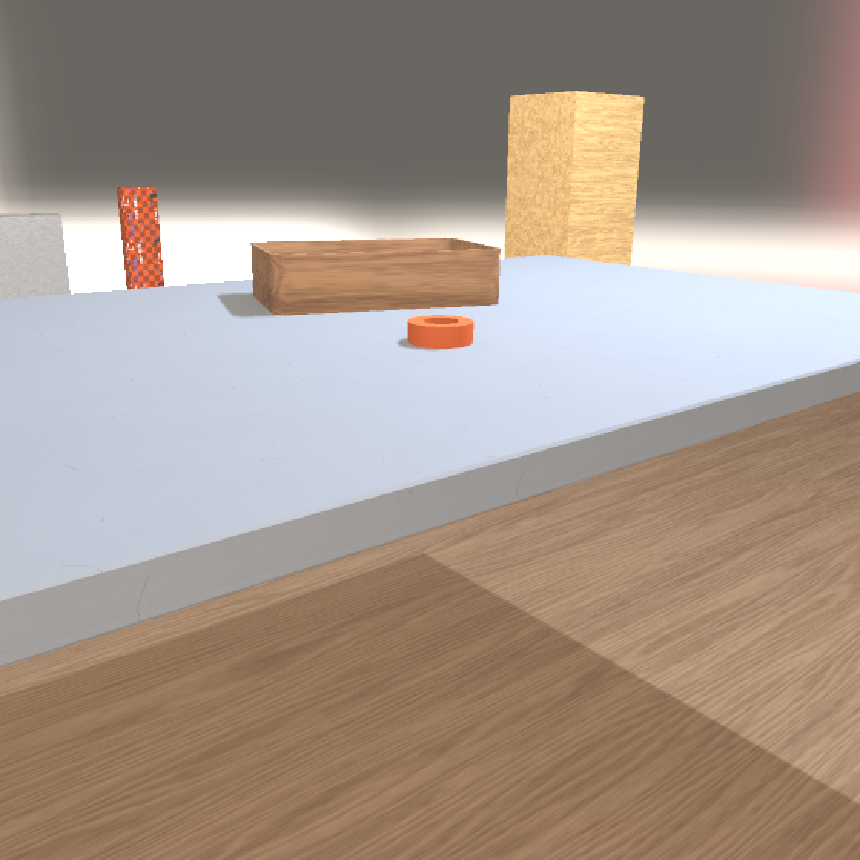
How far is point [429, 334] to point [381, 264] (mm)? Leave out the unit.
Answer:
200
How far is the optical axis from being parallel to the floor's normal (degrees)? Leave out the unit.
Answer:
72
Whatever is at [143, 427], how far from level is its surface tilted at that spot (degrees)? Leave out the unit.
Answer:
0
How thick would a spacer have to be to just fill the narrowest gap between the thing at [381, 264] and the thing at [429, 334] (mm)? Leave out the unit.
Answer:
145
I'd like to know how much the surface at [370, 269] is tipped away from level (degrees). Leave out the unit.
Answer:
90
